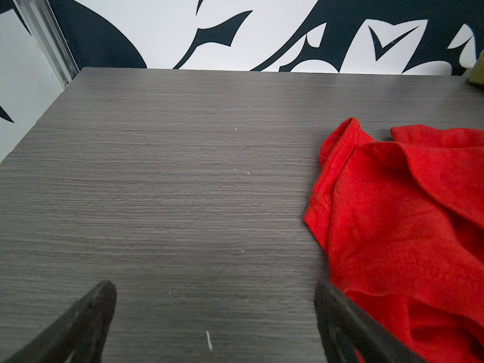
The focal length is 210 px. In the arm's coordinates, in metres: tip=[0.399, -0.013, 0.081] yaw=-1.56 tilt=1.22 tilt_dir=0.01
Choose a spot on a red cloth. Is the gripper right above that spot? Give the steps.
Red cloth: pixel (401, 218)
Going straight down, the gripper lands at: (210, 325)
Offset right in the image ≈ 0.141 m
Offset up in the image ≈ 0.052 m
Image right, in the arm's axes = (cos(yaw), sin(yaw)) = (cos(-1.56), sin(-1.56)) = (0.011, -1.000)
Image up, in the arm's axes = (-sin(yaw), cos(yaw)) = (1.000, 0.011)
Move = offset right × image right + offset up × image up = 0.141 × (0.011, -1.000) + 0.052 × (1.000, 0.011) = (0.054, -0.140) m
Goal = tip + move = (0.399, -0.013) + (0.054, -0.140) = (0.453, -0.153) m
Length of the move = √(0.054² + (-0.140)²) = 0.150 m
Lined up (within 0.02 m)? 0.150 ≥ 0.02, so no
